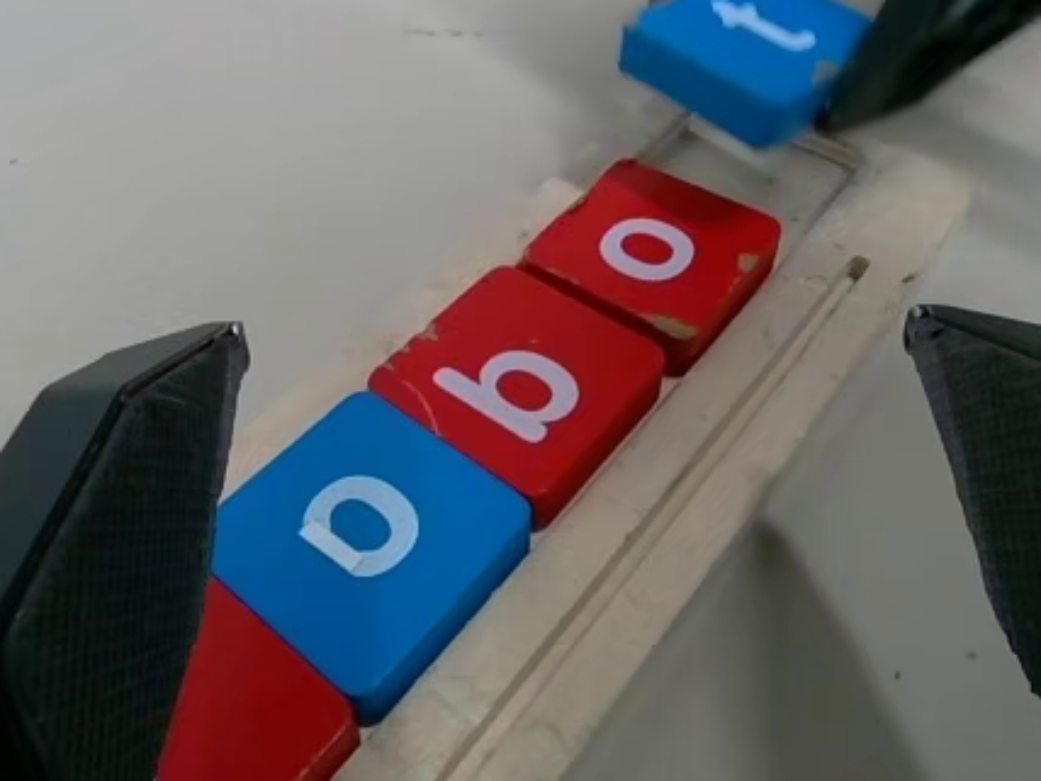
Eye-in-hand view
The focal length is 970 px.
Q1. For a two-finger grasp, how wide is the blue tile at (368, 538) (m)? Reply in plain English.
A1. The blue tile at (368, 538) measures 0.03 m across.

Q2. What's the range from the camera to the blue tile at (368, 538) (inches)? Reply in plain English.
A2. The z-distance from the camera to the blue tile at (368, 538) is 4 in.

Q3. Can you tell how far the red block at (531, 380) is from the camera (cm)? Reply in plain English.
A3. Measured from the camera, the red block at (531, 380) is 13 cm away.

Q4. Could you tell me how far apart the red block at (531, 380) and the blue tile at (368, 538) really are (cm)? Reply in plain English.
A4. From the red block at (531, 380) to the blue tile at (368, 538) it is 3 cm.

